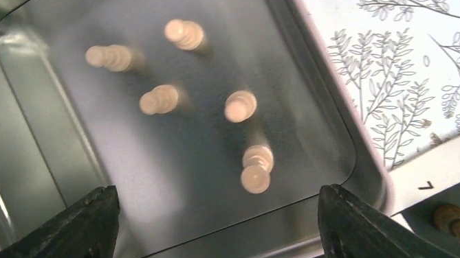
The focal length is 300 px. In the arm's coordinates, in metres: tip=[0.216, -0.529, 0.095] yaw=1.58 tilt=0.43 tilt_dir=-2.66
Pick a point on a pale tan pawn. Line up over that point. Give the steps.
Pale tan pawn: pixel (258, 157)
Spot straight below the gripper: (245, 146)
Error right in the picture: about 0.008 m
Error up in the picture: about -0.005 m
Picture right, in the arm's axes = (cos(yaw), sin(yaw)) = (cos(1.58), sin(1.58)) = (-0.009, 1.000)
Picture up, in the arm's axes = (-sin(yaw), cos(yaw)) = (-1.000, -0.009)
Move = error right * picture right + error up * picture up = 0.008 * (-0.009, 1.000) + (-0.005) * (-1.000, -0.009) = (0.005, 0.008) m
New position = tip + move = (0.216, -0.529) + (0.005, 0.008) = (0.221, -0.521) m
Length of the move = sqrt(0.005^2 + 0.008^2) = 0.009 m
Already lined up (within 0.02 m)? 0.009 < 0.02, so yes
